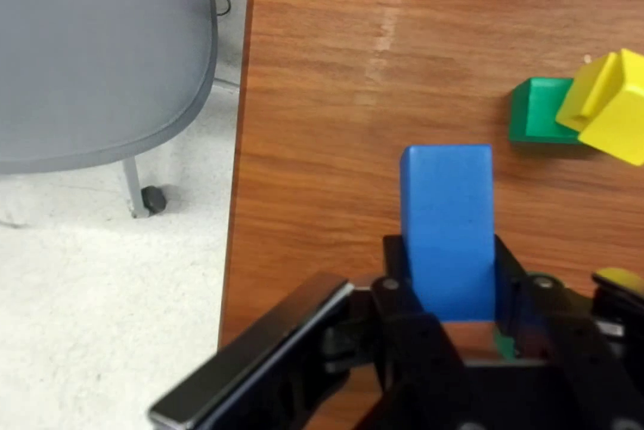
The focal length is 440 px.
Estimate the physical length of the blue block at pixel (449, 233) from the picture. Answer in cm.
6.3 cm
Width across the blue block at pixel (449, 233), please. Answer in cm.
3.2 cm
